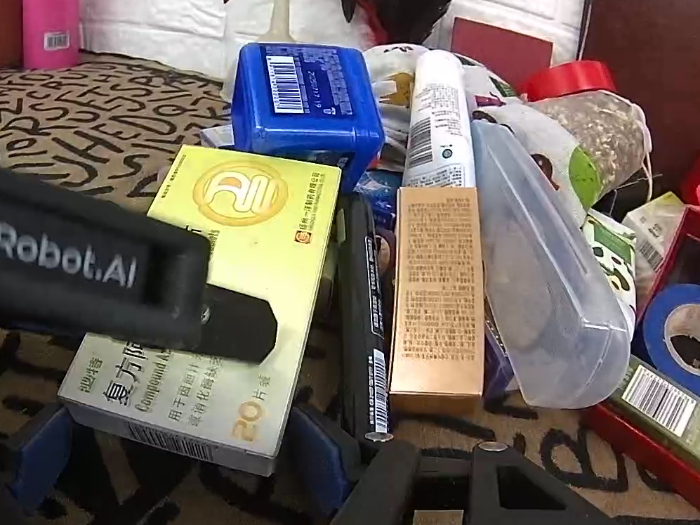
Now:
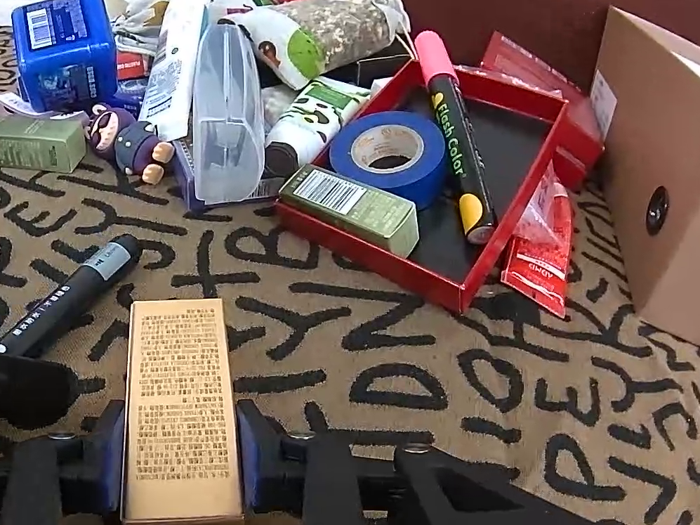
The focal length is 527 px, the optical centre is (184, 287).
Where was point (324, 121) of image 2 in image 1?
[626, 286]
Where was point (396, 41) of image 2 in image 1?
[642, 163]
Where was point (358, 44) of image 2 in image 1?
[624, 171]
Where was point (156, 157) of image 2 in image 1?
hidden
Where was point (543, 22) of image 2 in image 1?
out of view
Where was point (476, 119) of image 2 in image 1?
out of view
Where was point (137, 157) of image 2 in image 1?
hidden
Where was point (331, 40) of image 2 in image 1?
[607, 165]
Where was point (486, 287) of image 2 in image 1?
out of view
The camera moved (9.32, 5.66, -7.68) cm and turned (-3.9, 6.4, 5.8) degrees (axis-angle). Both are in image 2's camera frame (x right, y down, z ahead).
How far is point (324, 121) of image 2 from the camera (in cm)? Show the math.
Same point in image 1: (626, 286)
Lens distortion: too large to triangulate
Depth by eye: about 26.0 cm
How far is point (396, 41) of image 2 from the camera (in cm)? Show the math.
Same point in image 1: (642, 163)
Lens distortion: too large to triangulate
Depth by eye: about 32.6 cm
